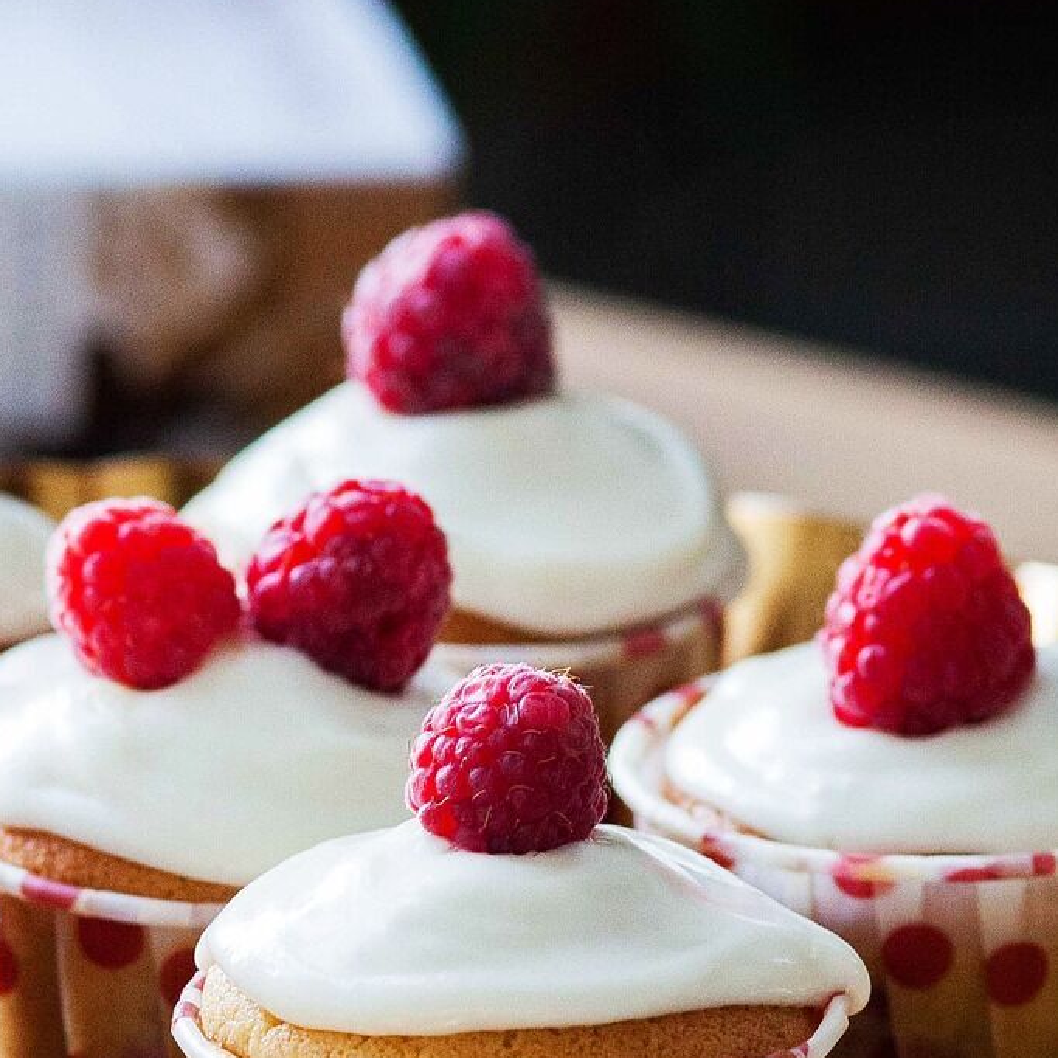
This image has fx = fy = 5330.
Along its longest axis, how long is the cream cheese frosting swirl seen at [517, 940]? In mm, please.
About 65 mm
